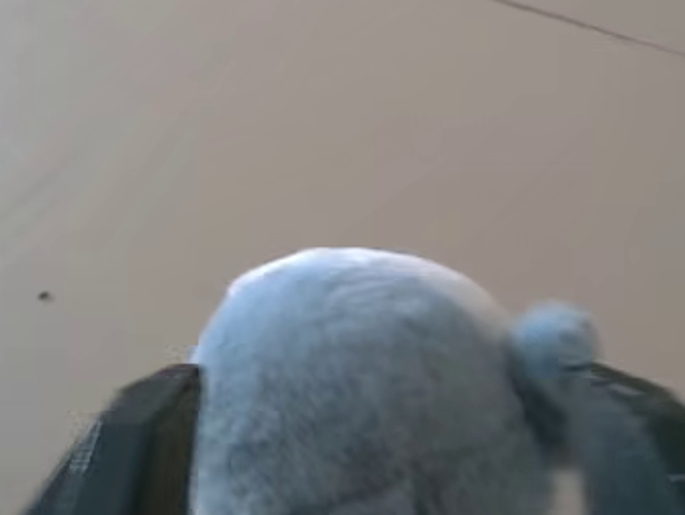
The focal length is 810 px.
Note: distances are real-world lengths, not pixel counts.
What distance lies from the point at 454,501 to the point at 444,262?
0.14m

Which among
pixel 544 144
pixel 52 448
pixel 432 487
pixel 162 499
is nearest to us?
pixel 162 499

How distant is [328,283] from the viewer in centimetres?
13.6

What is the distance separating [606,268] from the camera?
265 mm

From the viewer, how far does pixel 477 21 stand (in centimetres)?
38.6

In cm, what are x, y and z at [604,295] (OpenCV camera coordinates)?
(8.2, 1.2, 25.6)

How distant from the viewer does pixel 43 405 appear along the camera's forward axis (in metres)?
0.22

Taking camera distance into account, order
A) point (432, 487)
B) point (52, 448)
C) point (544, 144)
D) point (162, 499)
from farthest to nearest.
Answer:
point (544, 144) → point (52, 448) → point (432, 487) → point (162, 499)

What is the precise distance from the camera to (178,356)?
235mm

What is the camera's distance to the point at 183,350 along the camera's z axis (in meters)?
0.24

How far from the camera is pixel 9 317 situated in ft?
0.81

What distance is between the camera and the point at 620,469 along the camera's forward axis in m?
0.10

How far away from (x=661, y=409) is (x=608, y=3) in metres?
0.34

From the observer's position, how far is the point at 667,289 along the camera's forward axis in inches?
10.15

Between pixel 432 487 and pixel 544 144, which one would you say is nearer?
pixel 432 487

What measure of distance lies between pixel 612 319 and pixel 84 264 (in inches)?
6.64

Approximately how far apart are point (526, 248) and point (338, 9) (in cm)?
17.9

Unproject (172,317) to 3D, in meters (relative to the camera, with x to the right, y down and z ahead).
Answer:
(-0.052, 0.019, 0.247)

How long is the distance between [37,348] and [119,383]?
0.03 metres

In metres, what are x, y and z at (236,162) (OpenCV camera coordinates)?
(-0.040, -0.035, 0.305)

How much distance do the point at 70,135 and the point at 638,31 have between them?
25.3 cm

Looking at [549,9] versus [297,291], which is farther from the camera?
[549,9]

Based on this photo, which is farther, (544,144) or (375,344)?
(544,144)
